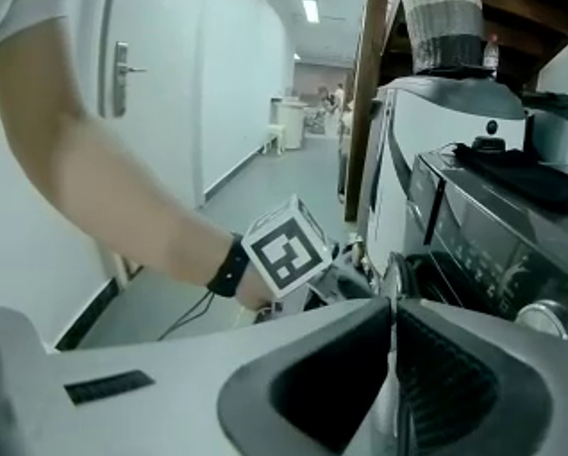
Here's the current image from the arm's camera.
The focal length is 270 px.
Which is the closer of the two, pixel column 374, row 154 or pixel column 295, row 242? pixel column 295, row 242
Find the difference in distance from the camera, pixel column 386, row 102 versus pixel column 459, row 102. about 12.5in
What's the z-distance of pixel column 358, row 0 from the camera? about 117.9in
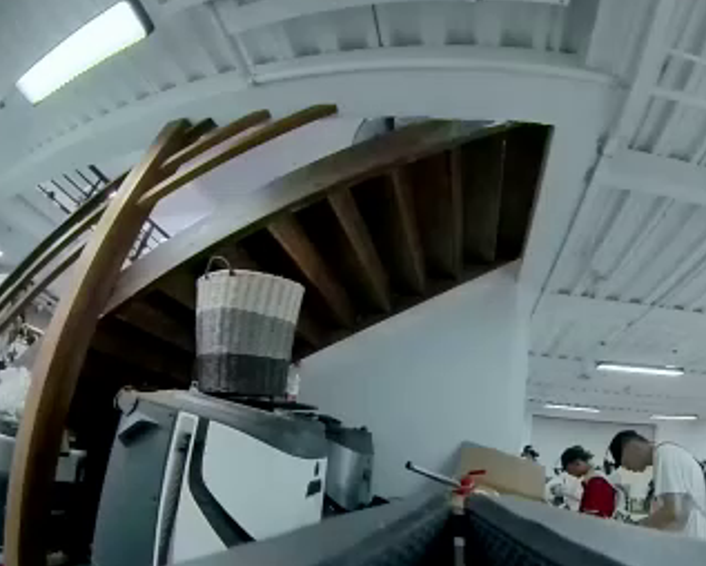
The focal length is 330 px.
Which is the closer of the two, pixel column 388, row 402 or pixel column 263, row 197? pixel column 263, row 197
Find the difference in distance from the camera, pixel column 315, row 255 versus pixel column 459, row 108. about 19.5in
What's the z-distance of pixel column 390, row 453 from the camera? about 79.4in
